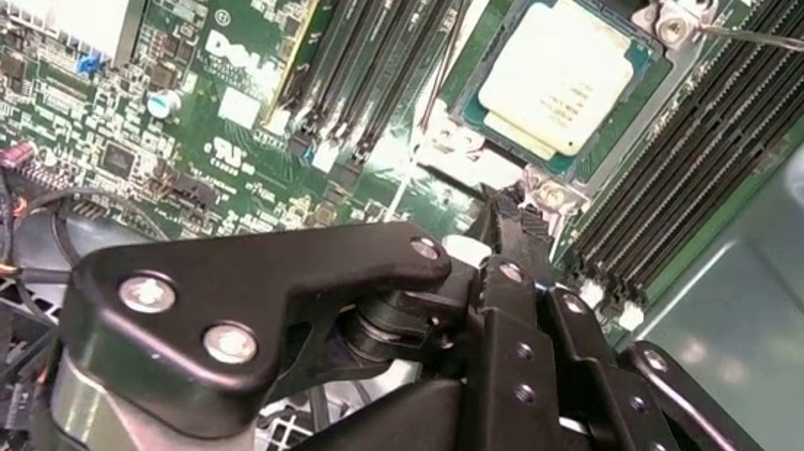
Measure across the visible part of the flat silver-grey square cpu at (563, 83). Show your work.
True size ≈ 4.3 cm
Opposite edges: (504, 45), (609, 113)
Apparent size = sqrt((609 - 504)^2 + (113 - 45)^2) = 125 px
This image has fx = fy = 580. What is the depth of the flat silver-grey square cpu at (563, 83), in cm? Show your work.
Depth = focal length * true size / apparent size = 580 * 4.3 / 125 = 20.0 cm
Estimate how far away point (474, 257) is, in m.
0.14
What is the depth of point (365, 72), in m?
0.20
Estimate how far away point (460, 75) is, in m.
0.20
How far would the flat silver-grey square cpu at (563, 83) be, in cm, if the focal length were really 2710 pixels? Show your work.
Depth = focal length * true size / apparent size = 2710 * 4.3 / 125 = 93.2 cm
